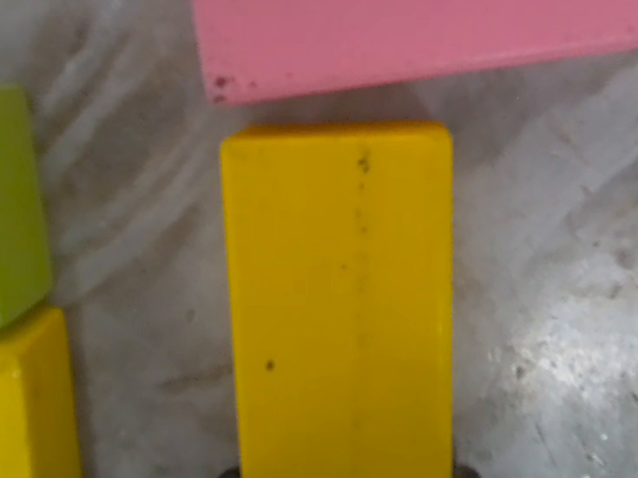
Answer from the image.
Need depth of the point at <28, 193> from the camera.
3.4 inches
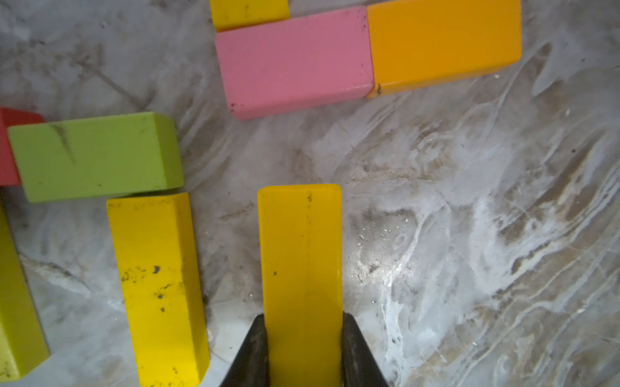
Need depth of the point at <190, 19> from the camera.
3.9 inches
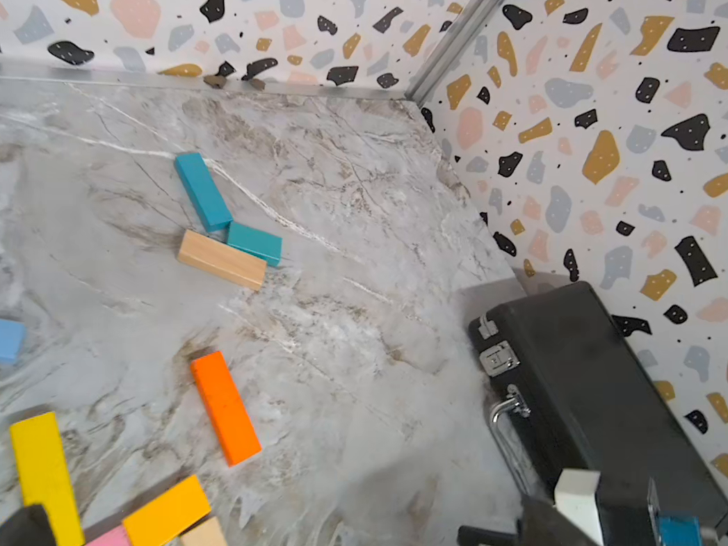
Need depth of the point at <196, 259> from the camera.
17.2 inches
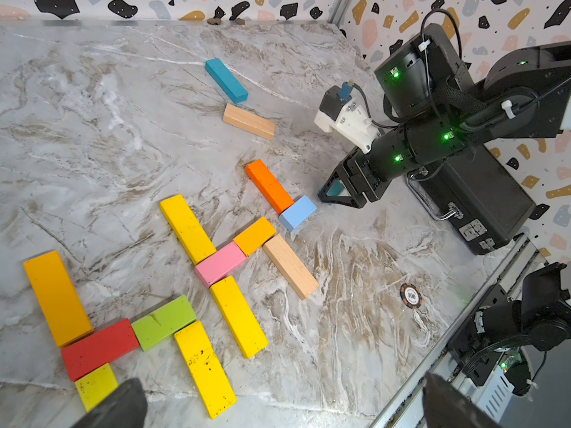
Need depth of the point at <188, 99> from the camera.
19.0 inches
